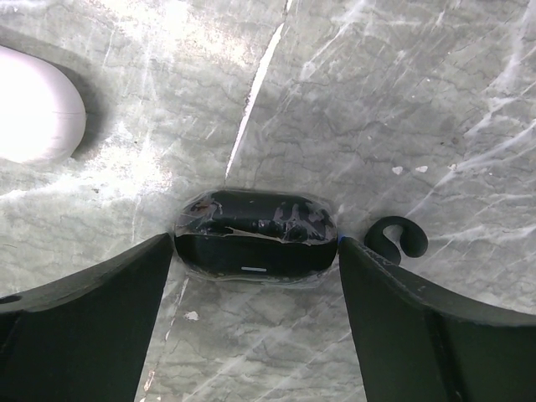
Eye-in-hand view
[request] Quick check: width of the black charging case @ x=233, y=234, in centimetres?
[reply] About 3 centimetres, judging by the image.
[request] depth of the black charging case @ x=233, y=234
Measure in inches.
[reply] Roughly 5 inches.
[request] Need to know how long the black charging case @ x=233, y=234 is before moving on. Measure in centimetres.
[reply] Around 7 centimetres, longest side.
